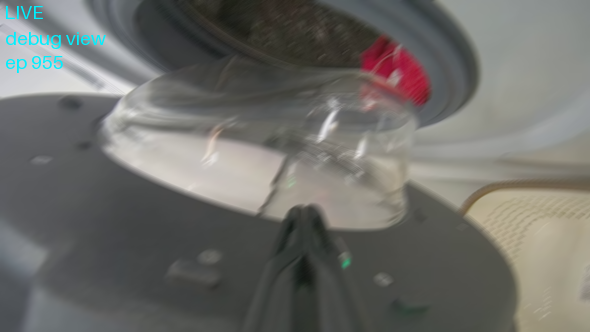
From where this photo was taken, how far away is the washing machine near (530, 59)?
5.8 in

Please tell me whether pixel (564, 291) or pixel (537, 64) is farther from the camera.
pixel (564, 291)

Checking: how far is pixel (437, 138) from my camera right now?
12.9 in

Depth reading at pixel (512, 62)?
6.0 in

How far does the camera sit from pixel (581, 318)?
12.7 in

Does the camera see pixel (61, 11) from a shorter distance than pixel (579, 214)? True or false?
true

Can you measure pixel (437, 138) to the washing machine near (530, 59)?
7.4 in

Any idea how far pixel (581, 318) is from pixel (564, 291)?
1.7 in

